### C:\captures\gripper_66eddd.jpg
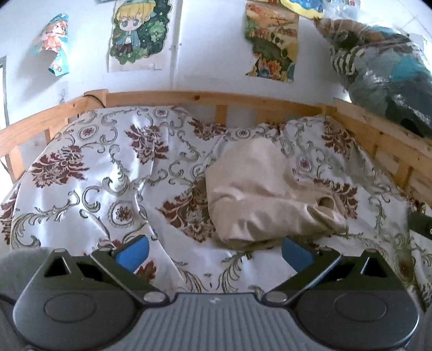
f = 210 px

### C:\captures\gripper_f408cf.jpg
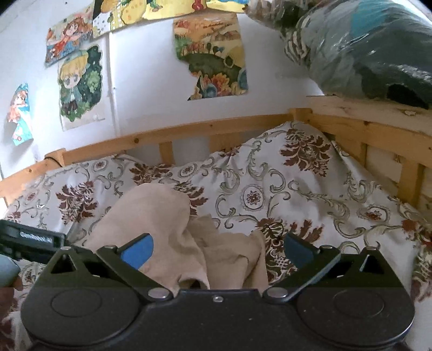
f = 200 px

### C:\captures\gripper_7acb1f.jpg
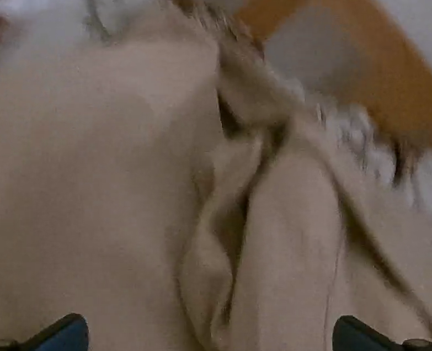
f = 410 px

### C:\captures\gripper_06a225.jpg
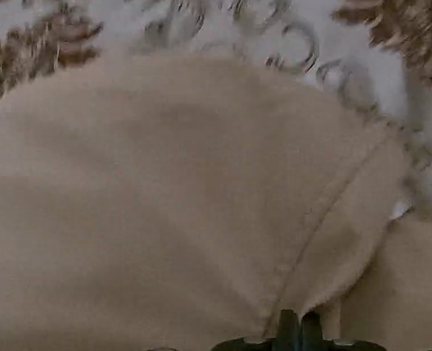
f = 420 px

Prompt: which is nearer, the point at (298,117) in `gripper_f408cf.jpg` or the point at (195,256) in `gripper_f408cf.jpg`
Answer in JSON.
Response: {"estimate": "point at (195,256) in `gripper_f408cf.jpg`"}

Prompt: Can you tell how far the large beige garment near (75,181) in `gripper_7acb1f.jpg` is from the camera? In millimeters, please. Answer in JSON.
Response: {"estimate_mm": 177}

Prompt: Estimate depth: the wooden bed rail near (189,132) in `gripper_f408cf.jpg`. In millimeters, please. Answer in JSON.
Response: {"estimate_mm": 710}

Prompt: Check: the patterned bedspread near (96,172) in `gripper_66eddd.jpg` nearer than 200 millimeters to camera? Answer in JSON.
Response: {"estimate": false}

